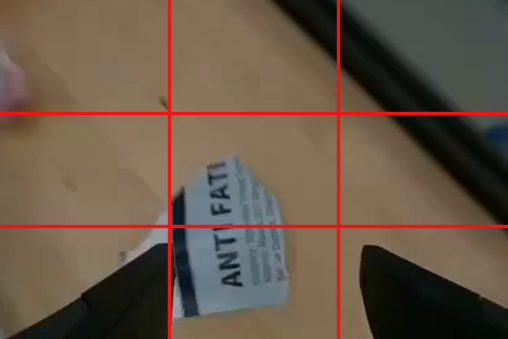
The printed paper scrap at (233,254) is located 12.1 centimetres from the end effector's fingertips.
